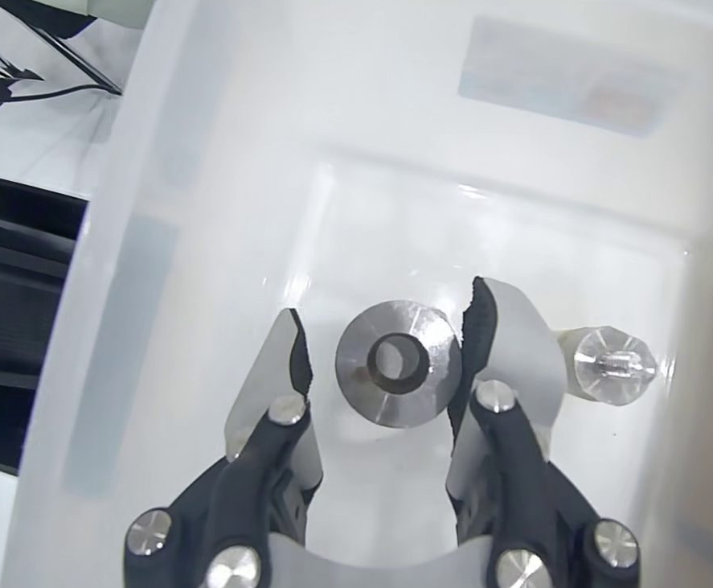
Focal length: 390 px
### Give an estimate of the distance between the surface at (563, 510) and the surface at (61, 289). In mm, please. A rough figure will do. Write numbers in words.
Six hundred two millimetres.

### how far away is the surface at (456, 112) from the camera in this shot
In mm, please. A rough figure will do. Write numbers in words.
One hundred twenty-four millimetres.

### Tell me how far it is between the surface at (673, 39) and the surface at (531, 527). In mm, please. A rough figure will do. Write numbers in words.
One hundred five millimetres.

